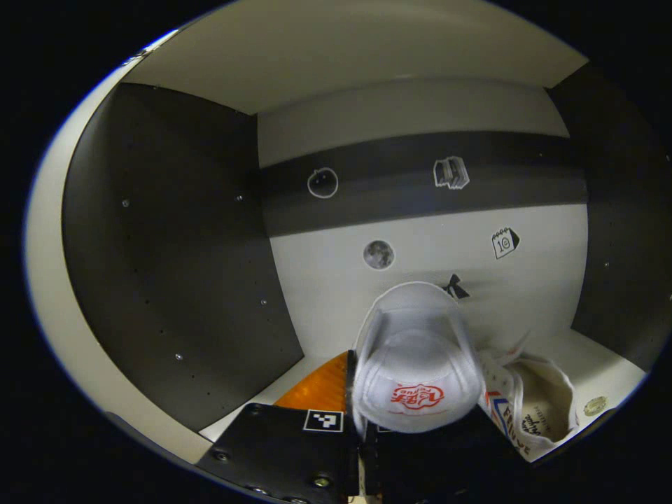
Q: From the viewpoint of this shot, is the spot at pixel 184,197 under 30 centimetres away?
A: yes
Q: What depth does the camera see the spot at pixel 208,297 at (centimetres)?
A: 19.9 centimetres
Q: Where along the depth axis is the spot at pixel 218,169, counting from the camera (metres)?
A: 0.221 metres
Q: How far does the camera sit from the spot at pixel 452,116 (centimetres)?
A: 18.6 centimetres
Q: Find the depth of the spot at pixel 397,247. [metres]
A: 0.240 metres
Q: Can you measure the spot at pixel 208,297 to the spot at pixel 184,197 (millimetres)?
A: 115 millimetres
